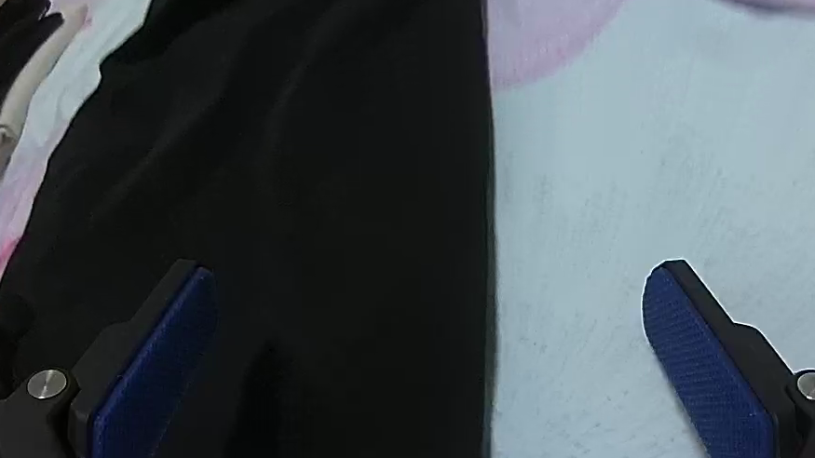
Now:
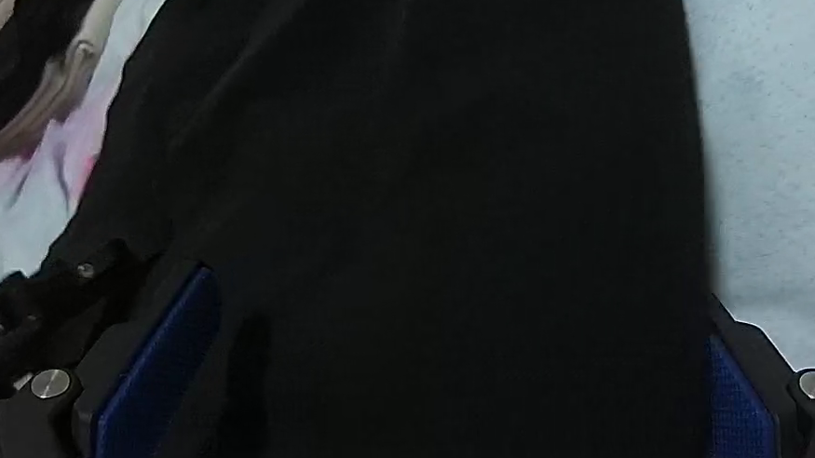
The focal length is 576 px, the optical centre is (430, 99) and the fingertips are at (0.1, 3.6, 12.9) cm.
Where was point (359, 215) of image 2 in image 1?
[248, 297]
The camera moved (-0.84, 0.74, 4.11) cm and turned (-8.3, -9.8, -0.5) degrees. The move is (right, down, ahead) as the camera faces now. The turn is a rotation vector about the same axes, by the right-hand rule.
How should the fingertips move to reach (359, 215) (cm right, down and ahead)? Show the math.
Same point in image 1: (248, 297)
Lens distortion: too large to triangulate
Estimated depth ≈ 13.4 cm
Right of the camera = (x - centre x) · depth / focal length = (359 - 430) · 13.4 / 576 = -1.7 cm
Down from the camera = (y - centre y) · depth / focal length = (215 - 99) · 13.4 / 576 = 2.7 cm
From the fingertips = (right, down, depth) - fingertips = (-1.7, 2.7, 13.4) - (0.1, 3.6, 12.9) = (-1.8, -0.9, 0.5) cm
Between the fingers? maybe
